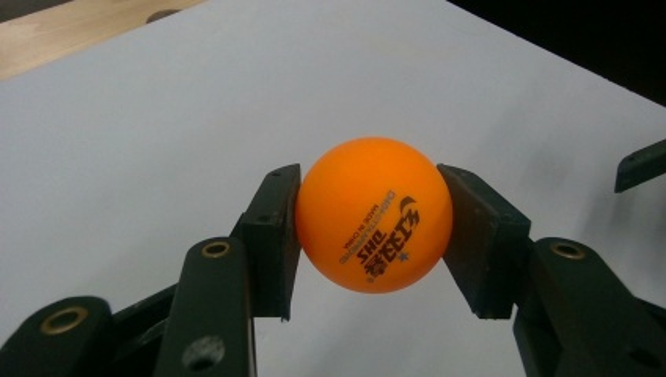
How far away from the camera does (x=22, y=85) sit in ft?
0.774

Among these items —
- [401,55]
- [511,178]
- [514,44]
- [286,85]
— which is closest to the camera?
[511,178]

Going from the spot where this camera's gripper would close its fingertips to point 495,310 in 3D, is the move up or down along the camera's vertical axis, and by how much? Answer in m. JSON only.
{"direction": "down", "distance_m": 0.027}

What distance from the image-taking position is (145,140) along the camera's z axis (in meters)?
0.226

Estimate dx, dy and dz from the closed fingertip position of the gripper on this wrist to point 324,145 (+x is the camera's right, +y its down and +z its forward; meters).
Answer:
(-0.016, -0.033, 0.135)

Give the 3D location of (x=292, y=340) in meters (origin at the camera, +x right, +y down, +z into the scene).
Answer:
(-0.020, 0.076, 0.172)

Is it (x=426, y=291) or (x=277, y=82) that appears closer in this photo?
(x=426, y=291)

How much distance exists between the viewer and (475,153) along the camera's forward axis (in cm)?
26.5

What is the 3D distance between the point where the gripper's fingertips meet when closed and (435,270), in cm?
11.7

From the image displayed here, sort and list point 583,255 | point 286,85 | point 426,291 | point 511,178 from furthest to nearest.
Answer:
point 286,85, point 511,178, point 426,291, point 583,255

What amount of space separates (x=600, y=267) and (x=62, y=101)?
302mm

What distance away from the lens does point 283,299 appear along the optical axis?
0.081 m

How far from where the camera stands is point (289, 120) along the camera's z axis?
25.6cm

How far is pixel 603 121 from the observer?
1.020 feet

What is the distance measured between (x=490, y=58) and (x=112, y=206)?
0.351m

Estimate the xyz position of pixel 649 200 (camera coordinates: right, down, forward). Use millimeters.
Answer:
(247, 9, 264)

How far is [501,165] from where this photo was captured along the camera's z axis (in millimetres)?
262

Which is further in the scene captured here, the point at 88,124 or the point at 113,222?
the point at 88,124

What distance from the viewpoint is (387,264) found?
0.083 meters

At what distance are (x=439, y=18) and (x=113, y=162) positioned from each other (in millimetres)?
344

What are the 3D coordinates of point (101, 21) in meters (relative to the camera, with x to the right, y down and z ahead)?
(-0.220, -0.159, 0.320)

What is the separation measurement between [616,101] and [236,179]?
0.366 m

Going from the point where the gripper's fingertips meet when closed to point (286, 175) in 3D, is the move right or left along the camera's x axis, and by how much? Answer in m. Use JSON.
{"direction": "left", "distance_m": 0.024}

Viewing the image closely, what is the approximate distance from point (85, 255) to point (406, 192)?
18.1cm

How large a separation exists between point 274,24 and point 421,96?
0.508 ft

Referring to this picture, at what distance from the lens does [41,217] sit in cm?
18.7

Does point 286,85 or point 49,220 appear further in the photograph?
point 286,85
